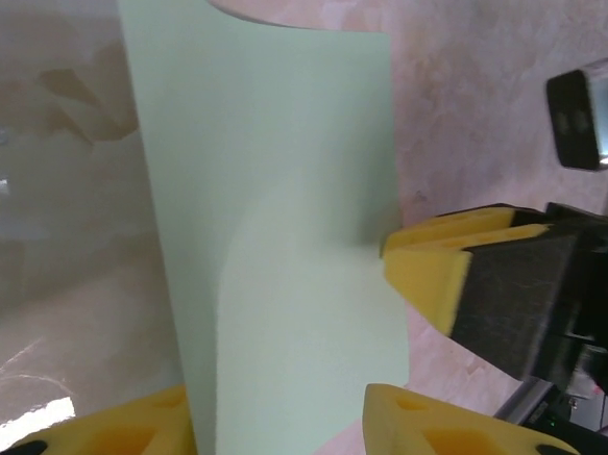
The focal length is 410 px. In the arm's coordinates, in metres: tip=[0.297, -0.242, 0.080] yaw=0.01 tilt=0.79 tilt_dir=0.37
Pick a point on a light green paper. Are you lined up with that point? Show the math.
Light green paper: pixel (267, 121)
Going straight down, the gripper lands at: (159, 324)
Offset right in the picture ≈ 0.047 m
Offset up in the picture ≈ 0.070 m
Picture right, in the arm's axes = (cos(yaw), sin(yaw)) = (cos(0.01), sin(0.01)) = (1.000, 0.010)
Picture up, in the arm's axes = (-sin(yaw), cos(yaw)) = (-0.010, 1.000)
Move = offset right · picture right + offset up · picture up = 0.047 · (1.000, 0.010) + 0.070 · (-0.010, 1.000) = (0.046, 0.070) m
New position = tip + move = (0.297, -0.242) + (0.046, 0.070) = (0.343, -0.172) m
Length of the move = √(0.046² + 0.070²) = 0.084 m
Lined up (within 0.02 m)? 0.084 ≥ 0.02, so no
